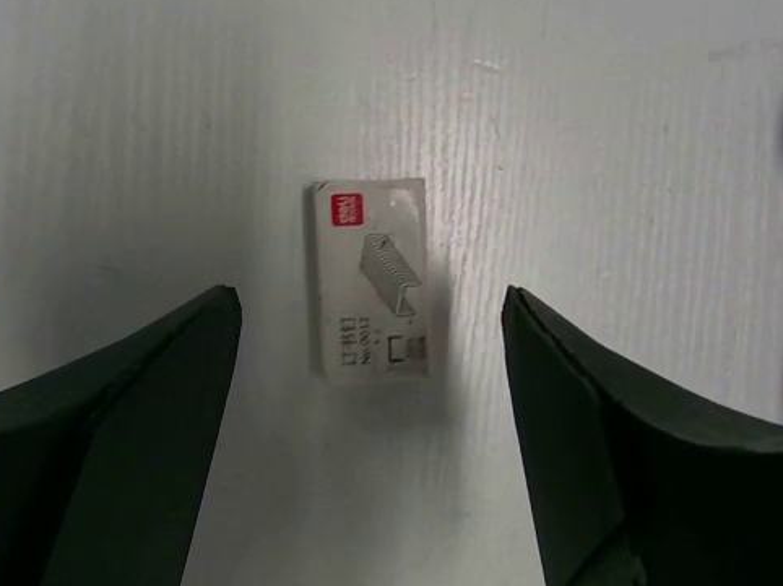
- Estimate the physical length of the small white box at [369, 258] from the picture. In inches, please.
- around 2.1 inches
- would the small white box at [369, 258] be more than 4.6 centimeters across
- no
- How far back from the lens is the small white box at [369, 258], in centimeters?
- around 16.8 centimeters
